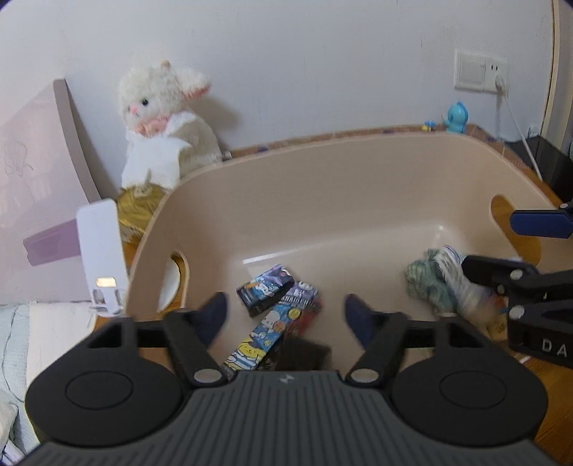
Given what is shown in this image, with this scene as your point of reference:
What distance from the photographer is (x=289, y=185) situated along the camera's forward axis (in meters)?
0.24

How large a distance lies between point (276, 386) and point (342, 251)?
23.1 cm

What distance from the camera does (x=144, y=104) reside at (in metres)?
0.32

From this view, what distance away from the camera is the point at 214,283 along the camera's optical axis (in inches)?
10.17

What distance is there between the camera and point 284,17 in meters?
0.34

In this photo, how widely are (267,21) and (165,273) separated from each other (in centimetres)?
41.8

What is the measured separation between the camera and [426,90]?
0.44 m

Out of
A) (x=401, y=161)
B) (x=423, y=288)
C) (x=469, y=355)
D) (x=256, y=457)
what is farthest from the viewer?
(x=401, y=161)

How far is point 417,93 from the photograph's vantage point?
17.39 inches

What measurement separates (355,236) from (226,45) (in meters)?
0.38

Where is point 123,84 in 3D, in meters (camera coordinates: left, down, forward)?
(0.249, -0.228, 0.299)

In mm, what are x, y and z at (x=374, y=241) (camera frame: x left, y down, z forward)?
(-94, 7, 282)

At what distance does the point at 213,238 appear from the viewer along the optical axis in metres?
0.26

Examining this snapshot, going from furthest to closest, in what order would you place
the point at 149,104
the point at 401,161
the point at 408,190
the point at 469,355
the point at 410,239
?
1. the point at 149,104
2. the point at 410,239
3. the point at 408,190
4. the point at 401,161
5. the point at 469,355

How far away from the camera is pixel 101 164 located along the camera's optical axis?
0.48m

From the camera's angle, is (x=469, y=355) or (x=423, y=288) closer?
(x=469, y=355)

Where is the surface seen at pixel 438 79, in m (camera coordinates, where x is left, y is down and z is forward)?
(-0.308, -0.320, 0.418)

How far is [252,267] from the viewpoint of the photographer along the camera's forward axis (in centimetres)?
28.5

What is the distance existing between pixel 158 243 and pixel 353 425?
0.18 m

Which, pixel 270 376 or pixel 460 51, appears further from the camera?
pixel 460 51

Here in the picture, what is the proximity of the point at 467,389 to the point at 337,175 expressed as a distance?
8.40 inches

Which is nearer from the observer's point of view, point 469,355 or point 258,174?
point 469,355

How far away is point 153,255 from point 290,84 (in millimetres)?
394
